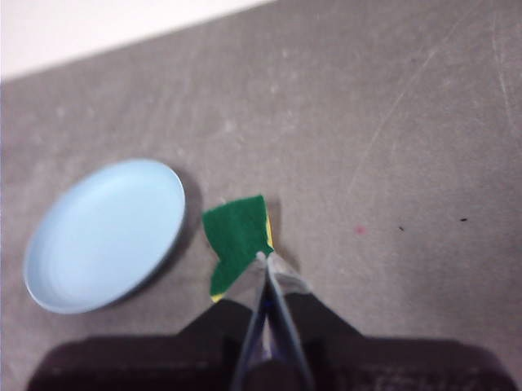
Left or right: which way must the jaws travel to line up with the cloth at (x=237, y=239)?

left

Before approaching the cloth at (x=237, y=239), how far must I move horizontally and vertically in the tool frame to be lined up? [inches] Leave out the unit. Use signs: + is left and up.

(1, -4)

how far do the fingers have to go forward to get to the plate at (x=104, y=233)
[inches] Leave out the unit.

11

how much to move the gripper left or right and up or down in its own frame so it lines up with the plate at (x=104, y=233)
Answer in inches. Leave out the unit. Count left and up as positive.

(8, -5)

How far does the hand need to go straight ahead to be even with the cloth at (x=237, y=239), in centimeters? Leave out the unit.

19

